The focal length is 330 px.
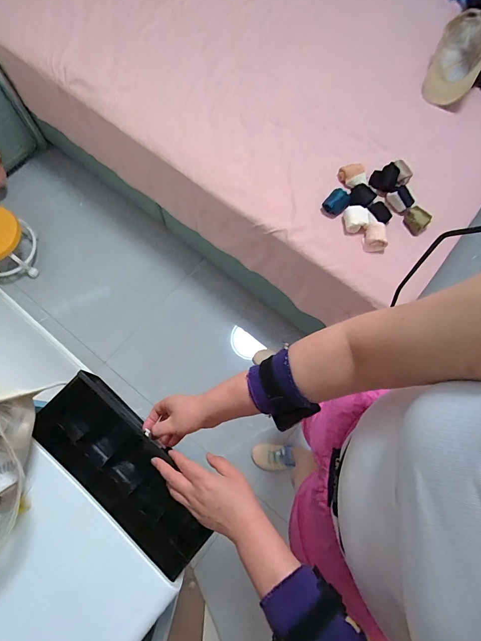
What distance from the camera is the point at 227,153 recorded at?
1.062 metres

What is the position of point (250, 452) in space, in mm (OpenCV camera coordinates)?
(38, 515, 1260)

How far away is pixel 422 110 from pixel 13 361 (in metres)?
1.612

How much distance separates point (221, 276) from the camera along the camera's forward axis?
1424 mm

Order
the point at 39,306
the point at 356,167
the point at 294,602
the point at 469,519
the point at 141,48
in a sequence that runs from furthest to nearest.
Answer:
the point at 39,306 → the point at 141,48 → the point at 356,167 → the point at 294,602 → the point at 469,519

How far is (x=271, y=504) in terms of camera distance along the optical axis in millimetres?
1220

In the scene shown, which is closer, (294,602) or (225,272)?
(294,602)

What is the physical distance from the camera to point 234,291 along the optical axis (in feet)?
4.746

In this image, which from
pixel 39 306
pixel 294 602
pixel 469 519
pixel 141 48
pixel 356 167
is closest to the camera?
pixel 469 519

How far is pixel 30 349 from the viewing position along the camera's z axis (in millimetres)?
1245

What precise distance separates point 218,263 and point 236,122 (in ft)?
1.637

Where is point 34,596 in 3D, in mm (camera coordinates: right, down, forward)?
(-280, 375, 424)

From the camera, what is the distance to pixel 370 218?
93.6 cm

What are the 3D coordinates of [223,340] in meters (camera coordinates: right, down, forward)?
(-0.081, 0.095, 1.536)

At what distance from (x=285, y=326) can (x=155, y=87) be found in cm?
98.8

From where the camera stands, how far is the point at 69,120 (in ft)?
4.249

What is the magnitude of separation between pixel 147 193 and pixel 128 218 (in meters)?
0.248

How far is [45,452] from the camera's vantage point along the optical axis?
1.517 feet

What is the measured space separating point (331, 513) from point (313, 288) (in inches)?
28.33

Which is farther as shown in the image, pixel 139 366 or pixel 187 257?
pixel 187 257

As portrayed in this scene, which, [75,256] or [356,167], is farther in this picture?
[75,256]

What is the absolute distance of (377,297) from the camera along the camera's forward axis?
939mm

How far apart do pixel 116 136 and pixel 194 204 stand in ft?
1.204
